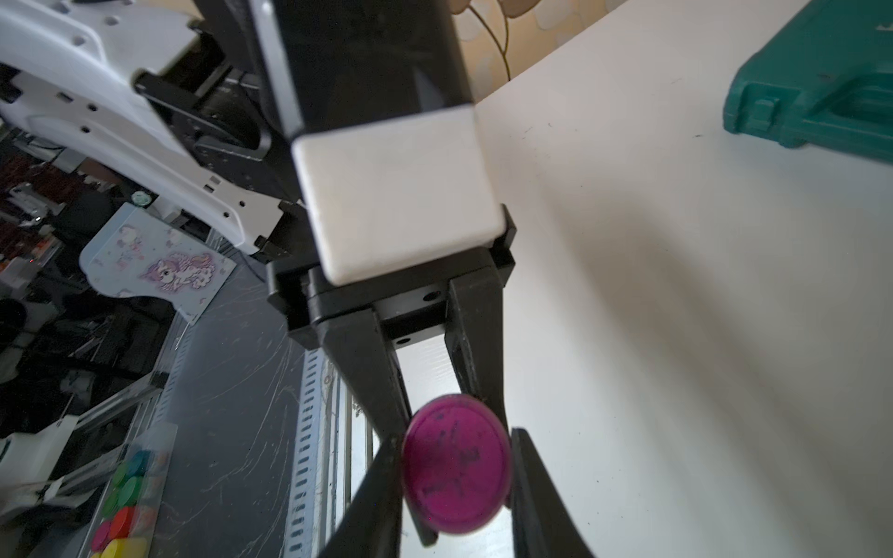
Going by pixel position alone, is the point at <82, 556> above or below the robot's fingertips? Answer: below
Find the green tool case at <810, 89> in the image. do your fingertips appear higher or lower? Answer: lower
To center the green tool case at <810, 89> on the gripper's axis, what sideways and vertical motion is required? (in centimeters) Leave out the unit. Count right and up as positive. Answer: (+27.9, +10.0)
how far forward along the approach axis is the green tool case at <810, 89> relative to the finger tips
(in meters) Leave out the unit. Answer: 0.217
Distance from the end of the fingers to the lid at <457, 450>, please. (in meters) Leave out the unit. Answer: 0.007
